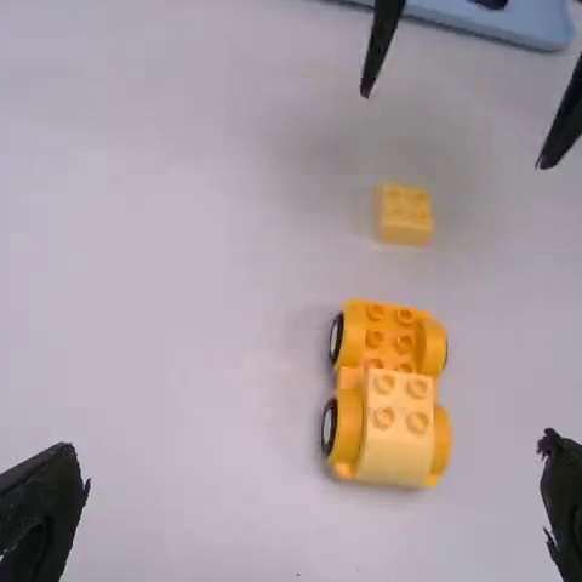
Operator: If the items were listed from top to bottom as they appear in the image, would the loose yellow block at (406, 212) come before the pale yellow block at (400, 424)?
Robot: Yes
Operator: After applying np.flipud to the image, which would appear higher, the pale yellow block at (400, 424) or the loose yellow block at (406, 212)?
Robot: The pale yellow block
